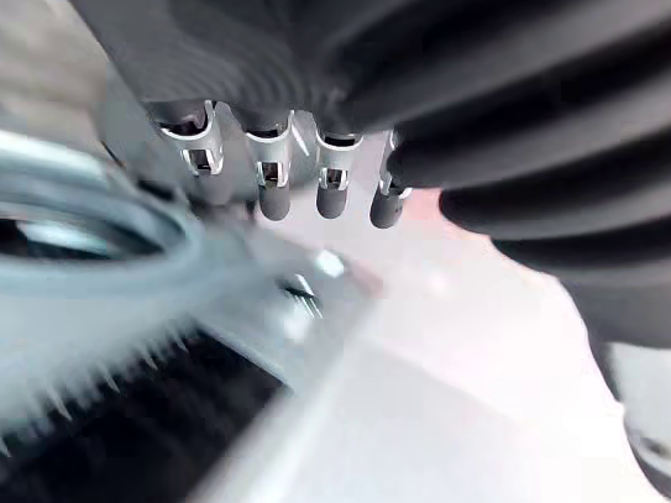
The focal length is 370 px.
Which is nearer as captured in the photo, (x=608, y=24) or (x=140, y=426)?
(x=608, y=24)

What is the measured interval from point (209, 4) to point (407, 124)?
4.3cm

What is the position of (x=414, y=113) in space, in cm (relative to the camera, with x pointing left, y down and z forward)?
(-1.4, -2.5, 6.7)

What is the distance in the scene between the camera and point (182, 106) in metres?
0.109

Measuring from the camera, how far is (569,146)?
65 millimetres

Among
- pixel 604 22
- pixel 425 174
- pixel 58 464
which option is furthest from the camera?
pixel 58 464

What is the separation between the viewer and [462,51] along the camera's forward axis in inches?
2.41

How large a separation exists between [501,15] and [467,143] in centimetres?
2.1

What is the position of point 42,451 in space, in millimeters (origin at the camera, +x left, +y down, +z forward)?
(95, 65, 126)

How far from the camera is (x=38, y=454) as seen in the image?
12.6cm

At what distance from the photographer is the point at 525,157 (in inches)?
2.69

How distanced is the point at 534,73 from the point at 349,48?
0.105ft

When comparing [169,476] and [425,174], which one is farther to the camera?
[169,476]

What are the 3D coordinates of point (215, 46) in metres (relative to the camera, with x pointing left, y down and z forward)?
(0.025, -0.044, 0.081)

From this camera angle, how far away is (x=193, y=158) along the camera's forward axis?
14.7cm

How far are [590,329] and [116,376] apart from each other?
18.0cm

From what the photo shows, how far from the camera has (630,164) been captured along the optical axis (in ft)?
0.217

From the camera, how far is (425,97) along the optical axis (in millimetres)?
67

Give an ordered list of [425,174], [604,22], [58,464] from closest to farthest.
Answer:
[604,22] < [425,174] < [58,464]

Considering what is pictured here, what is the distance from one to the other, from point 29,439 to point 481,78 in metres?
0.167

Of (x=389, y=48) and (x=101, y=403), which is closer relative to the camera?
(x=389, y=48)

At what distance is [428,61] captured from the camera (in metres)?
0.065
